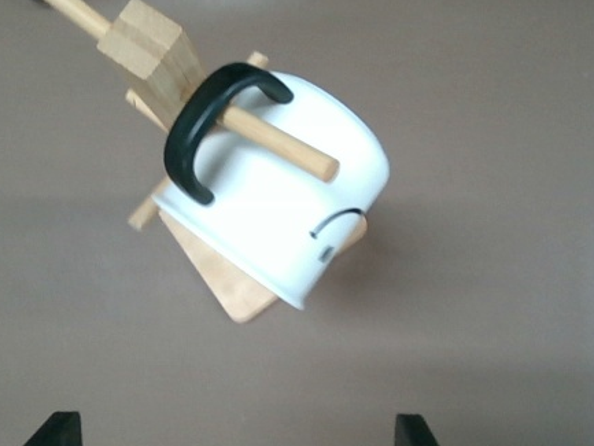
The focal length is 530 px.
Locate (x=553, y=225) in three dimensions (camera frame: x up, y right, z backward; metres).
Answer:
(-0.003, 0.243, -0.515)

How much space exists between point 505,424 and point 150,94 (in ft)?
1.43

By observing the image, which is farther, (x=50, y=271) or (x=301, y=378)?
(x=50, y=271)

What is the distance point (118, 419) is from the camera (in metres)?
0.51

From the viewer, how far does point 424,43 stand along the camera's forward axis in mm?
556

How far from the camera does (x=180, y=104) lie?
22.8 centimetres

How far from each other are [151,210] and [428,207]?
31.1cm

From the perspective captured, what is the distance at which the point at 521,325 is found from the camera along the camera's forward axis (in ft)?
1.64

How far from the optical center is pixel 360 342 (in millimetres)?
506

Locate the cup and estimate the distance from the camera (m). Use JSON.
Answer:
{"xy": [288, 209], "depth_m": 0.237}

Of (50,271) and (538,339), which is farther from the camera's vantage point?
(50,271)

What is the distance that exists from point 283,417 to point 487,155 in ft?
1.06

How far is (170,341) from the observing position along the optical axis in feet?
1.70

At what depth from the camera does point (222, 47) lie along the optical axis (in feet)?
1.87

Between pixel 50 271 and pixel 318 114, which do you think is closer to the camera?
pixel 318 114

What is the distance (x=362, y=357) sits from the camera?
503 mm

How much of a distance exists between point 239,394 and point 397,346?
157 mm

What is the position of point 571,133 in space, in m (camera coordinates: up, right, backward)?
(0.086, 0.266, -0.530)
